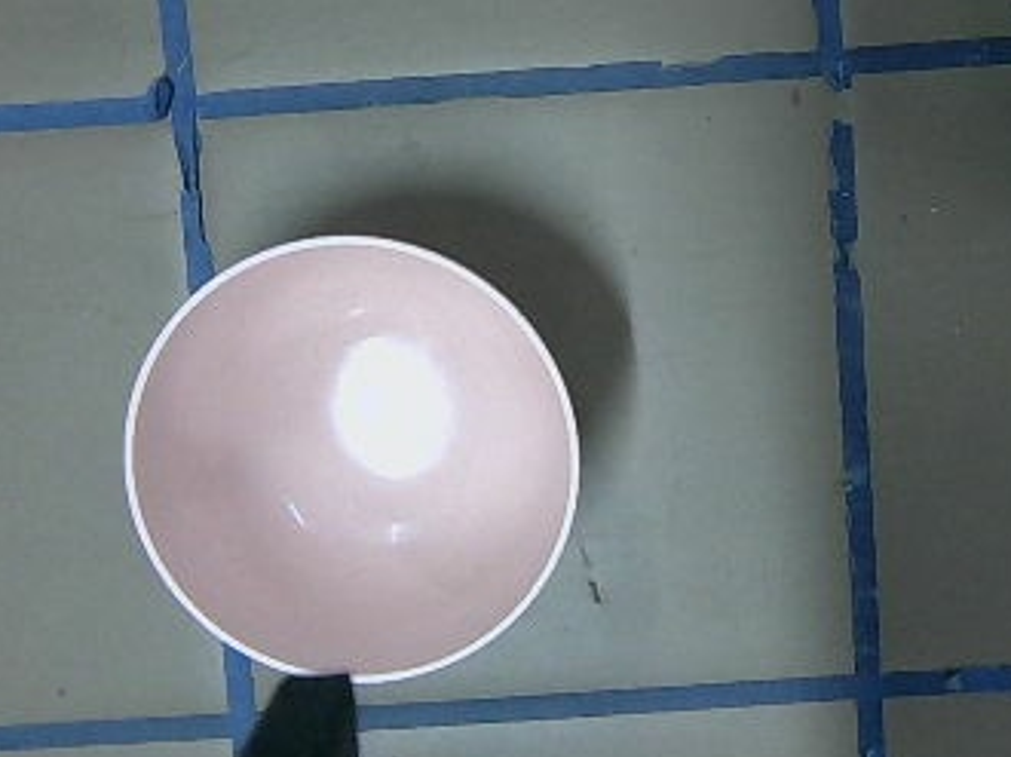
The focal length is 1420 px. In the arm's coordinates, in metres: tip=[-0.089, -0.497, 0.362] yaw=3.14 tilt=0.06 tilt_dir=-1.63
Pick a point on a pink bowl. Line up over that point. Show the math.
Pink bowl: pixel (350, 448)
Spot straight below the gripper: (709, 298)
Gap right in the image ≈ -0.134 m
Gap up in the image ≈ -0.053 m
Image right, in the arm's axes = (cos(yaw), sin(yaw)) = (cos(3.14), sin(3.14)) = (-1.000, 0.002)
Image up, in the arm's axes = (-sin(yaw), cos(yaw)) = (-0.002, -1.000)
Move = gap right · image right + gap up · image up = -0.134 · (-1.000, 0.002) + (-0.053) · (-0.002, -1.000) = (0.134, 0.053) m
New position = tip + move = (-0.089, -0.497) + (0.134, 0.053) = (0.045, -0.444) m
Distance to move = √(0.134² + 0.053²) = 0.144 m
Lined up before the move (within 0.02 m)? 0.144 ≥ 0.02, so no
